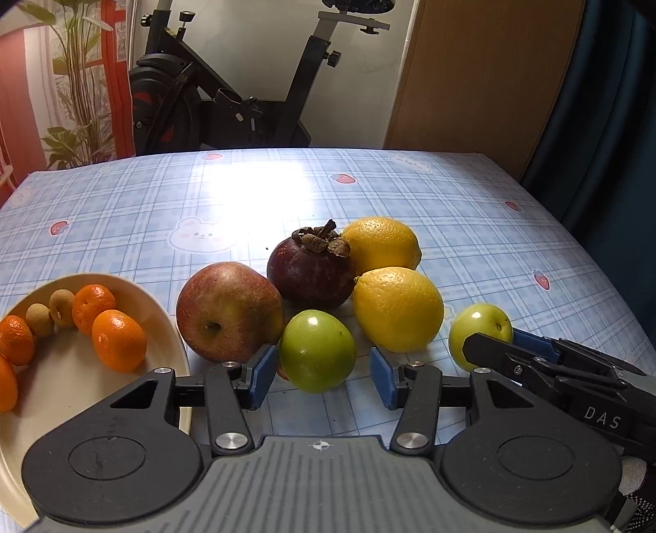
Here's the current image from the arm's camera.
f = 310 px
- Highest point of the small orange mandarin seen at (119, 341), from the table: 1.5 inches.
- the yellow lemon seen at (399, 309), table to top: 2.1 inches.
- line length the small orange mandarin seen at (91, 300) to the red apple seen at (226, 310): 4.2 inches.
